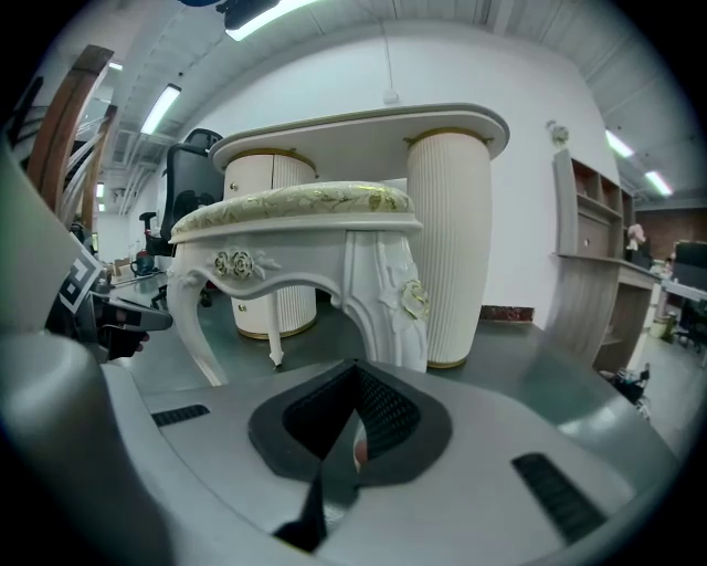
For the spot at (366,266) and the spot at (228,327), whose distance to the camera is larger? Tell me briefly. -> The spot at (228,327) is farther.
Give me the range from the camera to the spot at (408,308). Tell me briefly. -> Depth: 130 millimetres.
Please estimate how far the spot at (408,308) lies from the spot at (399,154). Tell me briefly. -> roughly 637 millimetres
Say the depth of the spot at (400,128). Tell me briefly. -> About 369 millimetres.
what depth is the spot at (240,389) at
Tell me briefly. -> Around 64 millimetres.
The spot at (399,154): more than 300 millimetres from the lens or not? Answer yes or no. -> yes
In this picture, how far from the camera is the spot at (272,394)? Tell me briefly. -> 65 millimetres from the camera.
